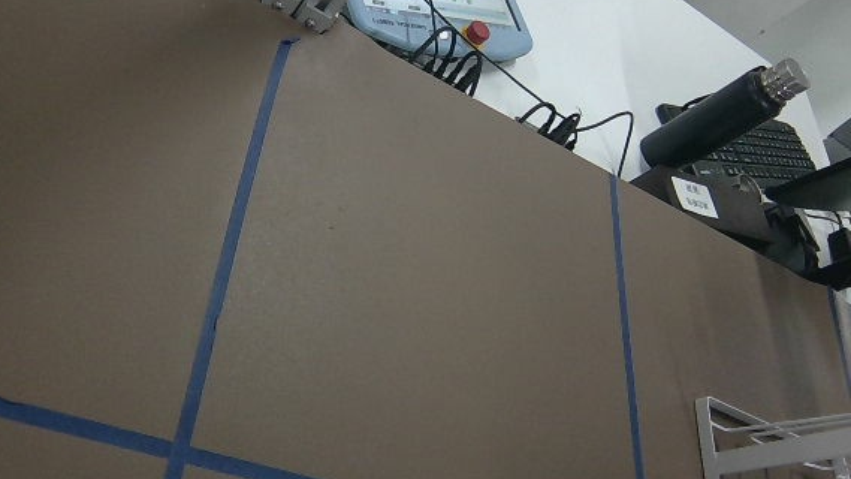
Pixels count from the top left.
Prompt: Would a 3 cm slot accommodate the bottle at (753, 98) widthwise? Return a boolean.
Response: false

